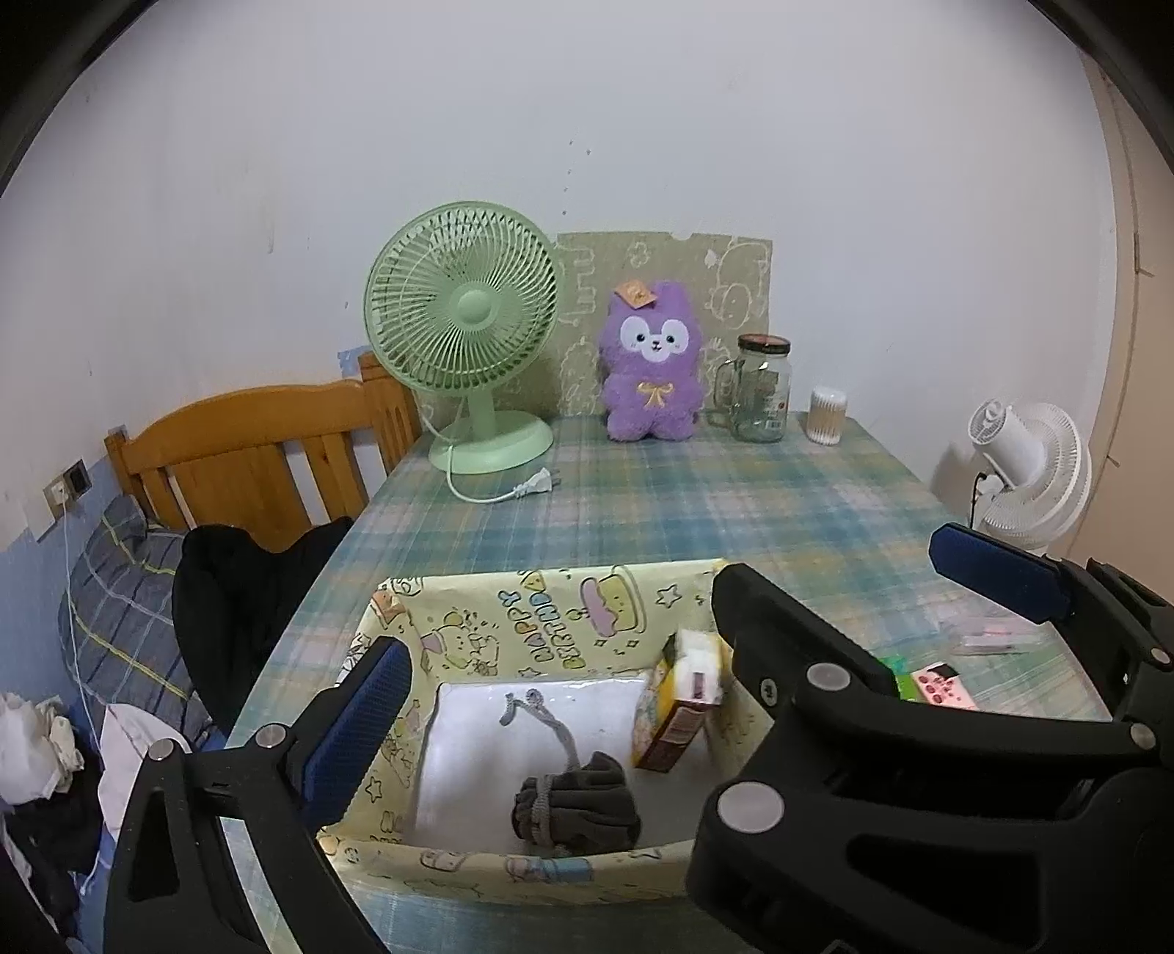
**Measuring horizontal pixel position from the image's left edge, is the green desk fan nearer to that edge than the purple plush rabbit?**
Yes

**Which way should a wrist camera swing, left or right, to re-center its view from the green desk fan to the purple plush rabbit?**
Right

